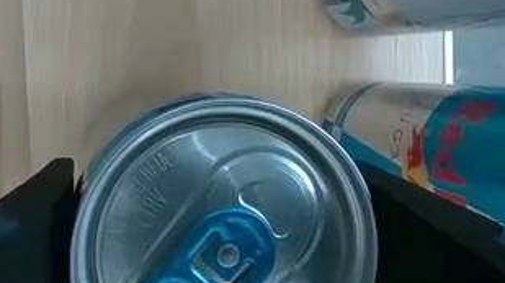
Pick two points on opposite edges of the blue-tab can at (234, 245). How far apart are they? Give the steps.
True span ≈ 5.1 cm
Endpoints: (72, 245), (375, 245)
Span in pixels = 375 − 72 = 303 px
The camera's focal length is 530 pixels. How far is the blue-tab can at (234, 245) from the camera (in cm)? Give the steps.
Distance from the camera = focal length × true span ÷ span in pixels = 530 × 5.1 ÷ 303 = 8.9 cm
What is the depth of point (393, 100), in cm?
20.6
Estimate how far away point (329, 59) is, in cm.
24.1
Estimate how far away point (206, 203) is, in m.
0.088
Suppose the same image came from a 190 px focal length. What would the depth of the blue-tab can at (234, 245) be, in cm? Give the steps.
Distance from the camera = focal length × true span ÷ span in pixels = 190 × 5.1 ÷ 303 = 3.2 cm
